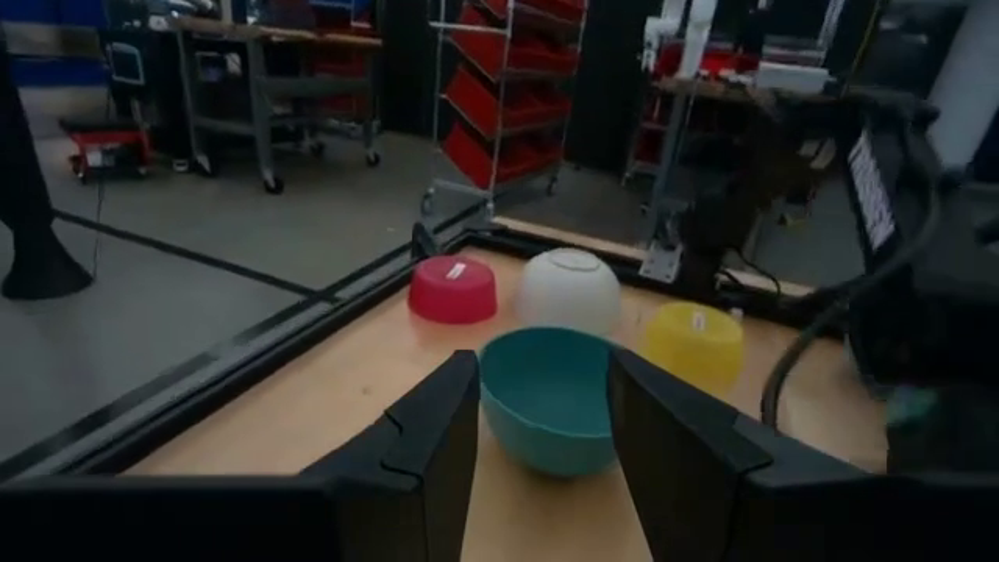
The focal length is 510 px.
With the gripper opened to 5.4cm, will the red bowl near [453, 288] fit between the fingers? no
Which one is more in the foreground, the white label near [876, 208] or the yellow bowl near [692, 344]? Should be the white label.
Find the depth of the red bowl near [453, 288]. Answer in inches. I'd say 23.6in.
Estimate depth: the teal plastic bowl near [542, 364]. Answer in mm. Maybe 483mm.
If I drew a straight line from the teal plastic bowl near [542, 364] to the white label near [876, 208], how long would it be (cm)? Looks like 28.8cm.
